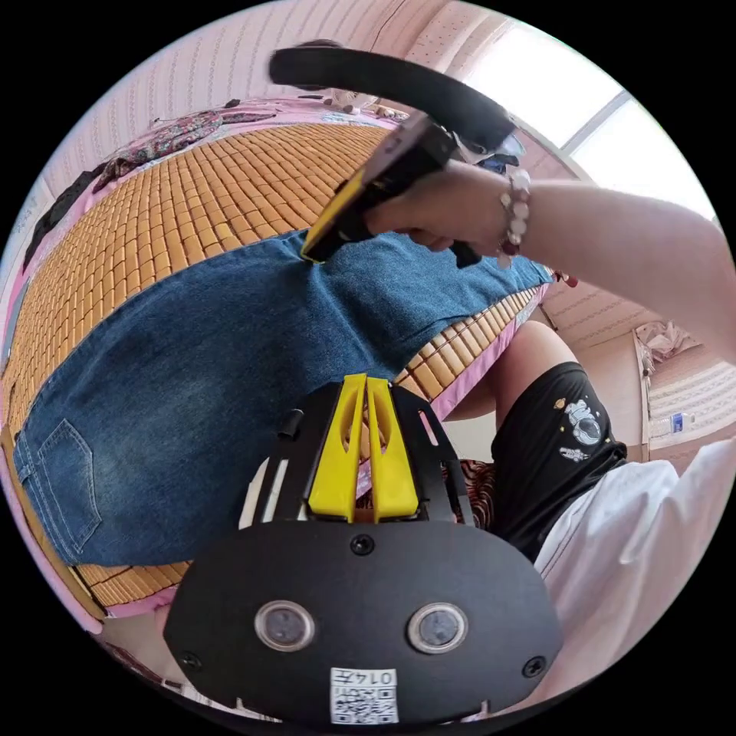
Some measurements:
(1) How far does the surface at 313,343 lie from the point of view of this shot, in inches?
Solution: I'd say 7.1 inches.
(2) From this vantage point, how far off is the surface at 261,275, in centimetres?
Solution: The depth is 19.0 centimetres.
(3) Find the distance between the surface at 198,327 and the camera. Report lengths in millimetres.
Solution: It's about 157 millimetres away.
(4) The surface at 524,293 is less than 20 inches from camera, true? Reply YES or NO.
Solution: YES
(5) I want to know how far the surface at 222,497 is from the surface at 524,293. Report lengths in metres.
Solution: Straight line: 0.547 metres.
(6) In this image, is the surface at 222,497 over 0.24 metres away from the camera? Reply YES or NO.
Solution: NO
